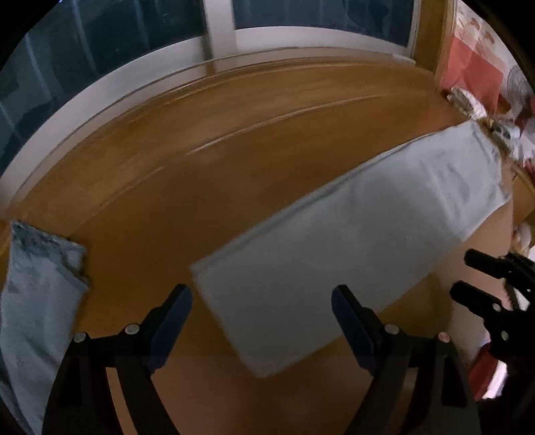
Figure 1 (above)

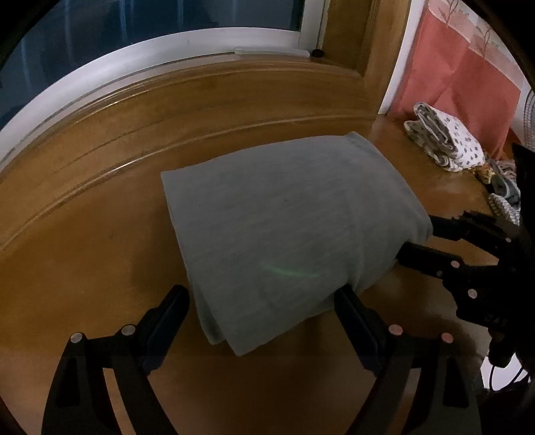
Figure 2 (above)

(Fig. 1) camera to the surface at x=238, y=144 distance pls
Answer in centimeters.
23.6
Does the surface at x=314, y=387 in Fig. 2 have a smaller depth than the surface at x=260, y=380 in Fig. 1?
yep
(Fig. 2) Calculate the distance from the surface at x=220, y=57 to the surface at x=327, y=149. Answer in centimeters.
16.5
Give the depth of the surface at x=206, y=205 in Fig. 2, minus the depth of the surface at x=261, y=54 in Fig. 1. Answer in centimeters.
-8.4
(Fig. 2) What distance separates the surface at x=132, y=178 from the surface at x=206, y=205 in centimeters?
12.7
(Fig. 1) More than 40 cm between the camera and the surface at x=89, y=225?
nope
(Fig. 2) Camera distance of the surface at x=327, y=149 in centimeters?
14.6
